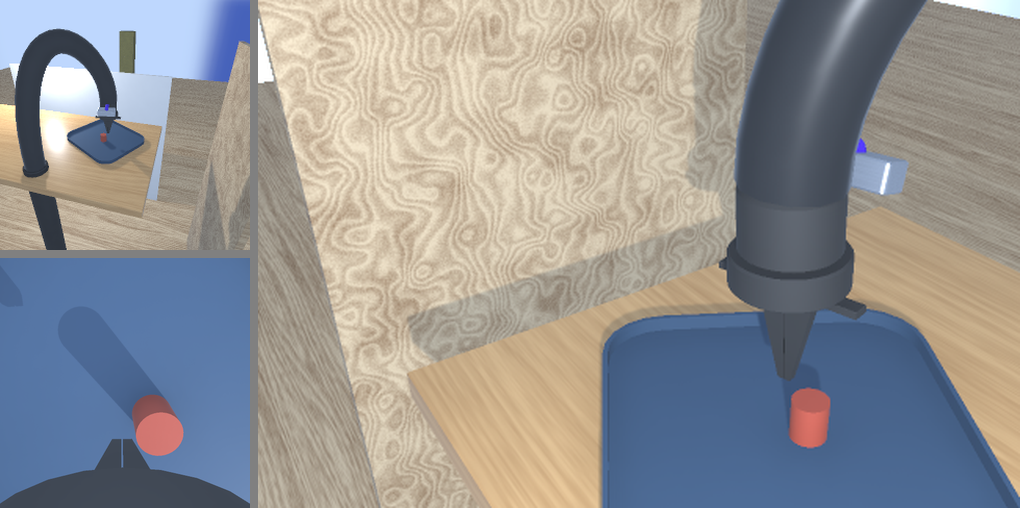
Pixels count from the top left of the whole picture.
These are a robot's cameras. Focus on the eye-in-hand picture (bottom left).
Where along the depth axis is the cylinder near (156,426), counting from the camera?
149 mm.
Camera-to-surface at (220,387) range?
178 mm.
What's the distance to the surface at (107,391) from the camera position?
175 mm.
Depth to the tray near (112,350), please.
168 mm.
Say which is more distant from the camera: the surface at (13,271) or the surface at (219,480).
The surface at (219,480).
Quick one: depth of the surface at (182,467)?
194 mm.
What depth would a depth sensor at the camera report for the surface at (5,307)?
158 mm.
